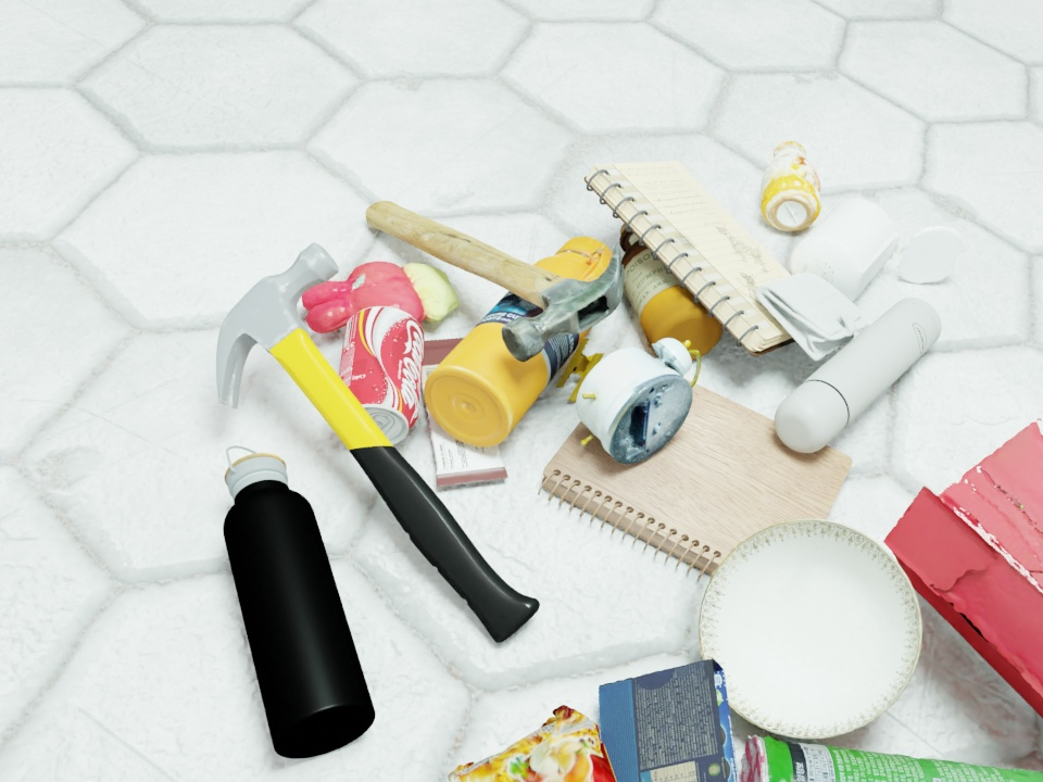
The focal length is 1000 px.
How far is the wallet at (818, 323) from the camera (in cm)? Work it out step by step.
Edges: (776, 279), (840, 347)
True span parallel to the image plane ≈ 8.3 cm
Span in the image = √((840 − 776)² + (347 − 279)²) = 93 px
Depth = focal length × true span / span in the image = 1000 × 8.3 / 93 = 89.2 cm
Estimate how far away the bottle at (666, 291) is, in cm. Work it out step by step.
Edges: (621, 237), (719, 341)
True span parallel to the image plane ≈ 13.2 cm
Span in the image = √((719 − 621)² + (341 − 237)²) = 143 px
Depth = focal length × true span / span in the image = 1000 × 13.2 / 143 = 92.3 cm
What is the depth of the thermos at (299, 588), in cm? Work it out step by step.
Edges: (252, 452), (327, 753)
True span parallel to the image plane ≈ 20.8 cm
Span in the image = √((327 − 252)² + (753 − 452)²) = 310 px
Depth = focal length × true span / span in the image = 1000 × 20.8 / 310 = 67.1 cm
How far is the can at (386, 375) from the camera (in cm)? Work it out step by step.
Edges: (396, 307), (393, 444)
True span parallel to the image plane ≈ 10.9 cm
Span in the image = √((396 − 393)² + (444 − 307)²) = 137 px
Depth = focal length × true span / span in the image = 1000 × 10.9 / 137 = 79.6 cm
